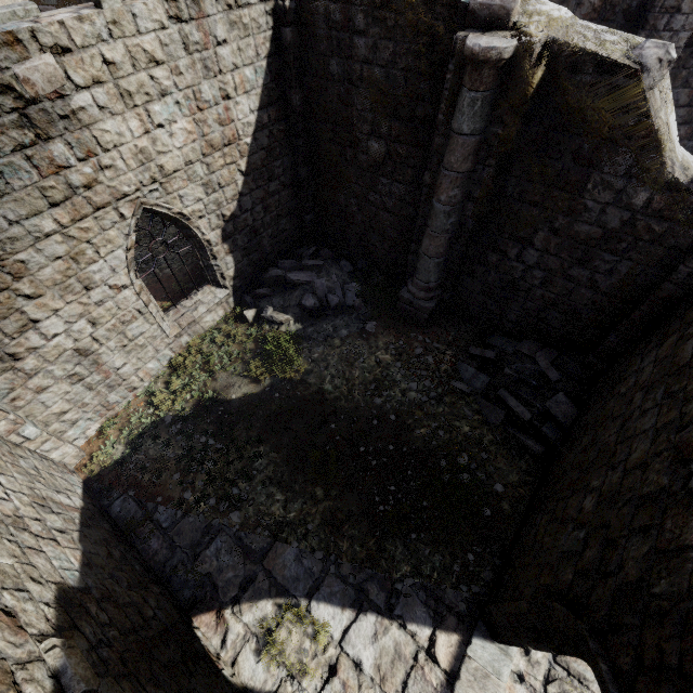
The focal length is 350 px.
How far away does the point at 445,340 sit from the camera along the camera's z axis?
9500 millimetres

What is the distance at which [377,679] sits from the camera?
5730 millimetres

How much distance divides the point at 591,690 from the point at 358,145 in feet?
36.9

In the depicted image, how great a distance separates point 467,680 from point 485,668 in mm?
369

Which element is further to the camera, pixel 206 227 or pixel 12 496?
pixel 206 227

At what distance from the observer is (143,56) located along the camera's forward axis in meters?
5.56

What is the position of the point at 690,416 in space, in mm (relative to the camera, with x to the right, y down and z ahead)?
(3957, 804, 3988)

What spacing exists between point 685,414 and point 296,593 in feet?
21.9

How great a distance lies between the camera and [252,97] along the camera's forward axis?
7.45m

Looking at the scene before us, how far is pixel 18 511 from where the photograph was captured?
15.7 feet

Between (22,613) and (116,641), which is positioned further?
(116,641)

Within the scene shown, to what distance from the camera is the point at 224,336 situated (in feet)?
32.2

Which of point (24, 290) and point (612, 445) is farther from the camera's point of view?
point (24, 290)

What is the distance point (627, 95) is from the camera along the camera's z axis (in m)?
5.08

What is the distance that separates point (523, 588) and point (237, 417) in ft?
21.4

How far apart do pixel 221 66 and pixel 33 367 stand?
673 cm

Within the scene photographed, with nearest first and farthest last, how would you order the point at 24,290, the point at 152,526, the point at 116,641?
the point at 116,641
the point at 24,290
the point at 152,526

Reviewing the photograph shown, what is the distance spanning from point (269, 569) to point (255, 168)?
887 centimetres

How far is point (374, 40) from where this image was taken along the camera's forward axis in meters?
6.55

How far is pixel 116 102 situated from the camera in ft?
18.2

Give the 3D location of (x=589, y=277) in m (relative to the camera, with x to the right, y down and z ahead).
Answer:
(4.93, -1.39, 7.02)

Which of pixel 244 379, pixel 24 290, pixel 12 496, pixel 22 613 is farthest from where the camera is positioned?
pixel 244 379

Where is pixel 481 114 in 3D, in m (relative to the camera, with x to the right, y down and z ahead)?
(2.28, -3.92, 5.86)
